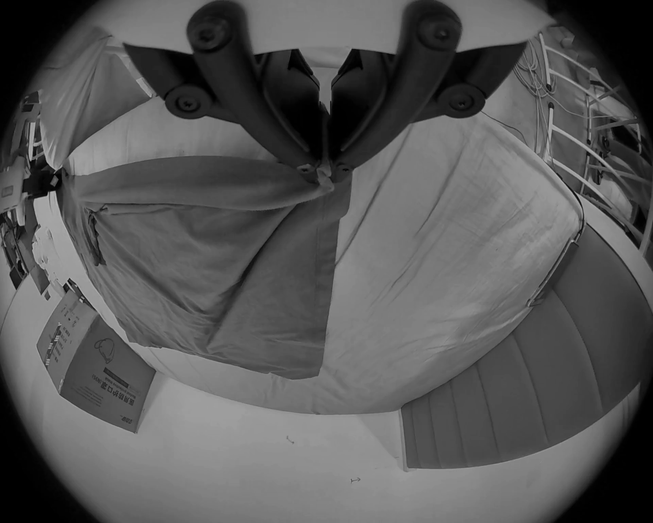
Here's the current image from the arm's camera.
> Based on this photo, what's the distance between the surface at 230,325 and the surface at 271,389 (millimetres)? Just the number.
408
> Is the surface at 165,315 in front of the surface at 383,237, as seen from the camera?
nope
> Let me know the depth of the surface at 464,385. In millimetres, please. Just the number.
432
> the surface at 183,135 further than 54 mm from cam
yep
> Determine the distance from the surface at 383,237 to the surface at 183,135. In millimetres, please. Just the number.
206
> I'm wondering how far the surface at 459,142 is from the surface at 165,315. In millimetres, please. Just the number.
484
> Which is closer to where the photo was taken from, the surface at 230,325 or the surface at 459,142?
surface at 459,142
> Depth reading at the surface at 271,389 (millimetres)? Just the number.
513
